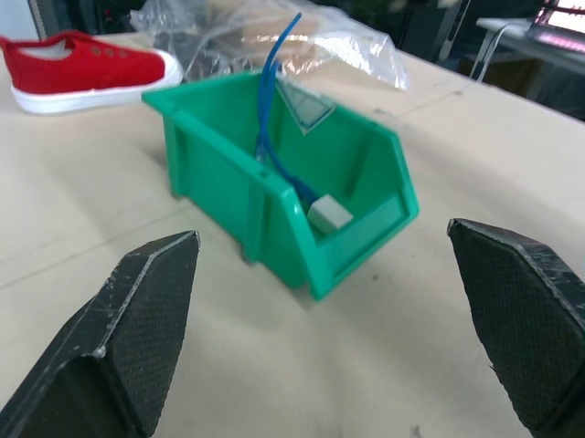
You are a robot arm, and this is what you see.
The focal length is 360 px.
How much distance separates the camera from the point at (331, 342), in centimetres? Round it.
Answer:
Looks like 20 centimetres.
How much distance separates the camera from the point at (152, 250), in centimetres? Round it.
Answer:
Looks like 8 centimetres.
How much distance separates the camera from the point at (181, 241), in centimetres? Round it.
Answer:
Looks like 9 centimetres.
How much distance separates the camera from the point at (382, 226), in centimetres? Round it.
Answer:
Looks like 24 centimetres.
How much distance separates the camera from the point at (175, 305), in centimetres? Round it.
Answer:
Looks like 8 centimetres.
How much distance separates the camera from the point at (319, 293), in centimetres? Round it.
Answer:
Looks like 20 centimetres.
